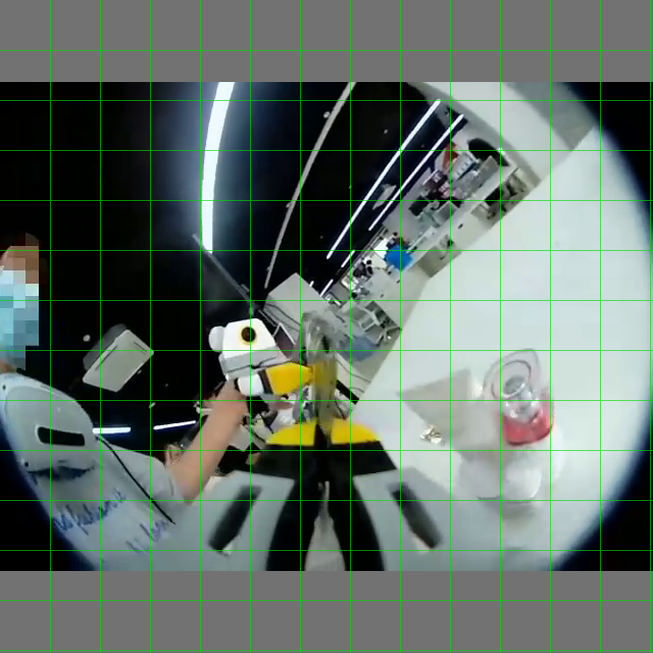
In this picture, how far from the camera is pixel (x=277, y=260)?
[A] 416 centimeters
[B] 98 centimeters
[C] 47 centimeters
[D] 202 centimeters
A
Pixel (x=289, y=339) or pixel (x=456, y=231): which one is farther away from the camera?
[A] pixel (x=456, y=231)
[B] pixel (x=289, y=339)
A
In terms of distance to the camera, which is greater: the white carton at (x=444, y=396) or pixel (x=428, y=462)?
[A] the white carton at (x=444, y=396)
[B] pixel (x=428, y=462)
B
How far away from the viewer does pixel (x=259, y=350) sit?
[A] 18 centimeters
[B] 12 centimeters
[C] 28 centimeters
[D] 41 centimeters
C
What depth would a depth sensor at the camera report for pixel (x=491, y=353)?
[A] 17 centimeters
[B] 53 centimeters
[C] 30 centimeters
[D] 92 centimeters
C
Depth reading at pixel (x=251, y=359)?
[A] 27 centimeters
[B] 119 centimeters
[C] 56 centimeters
A
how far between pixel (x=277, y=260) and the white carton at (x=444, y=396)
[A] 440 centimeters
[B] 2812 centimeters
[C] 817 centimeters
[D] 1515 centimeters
A
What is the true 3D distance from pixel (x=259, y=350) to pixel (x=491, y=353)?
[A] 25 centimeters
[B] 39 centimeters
B
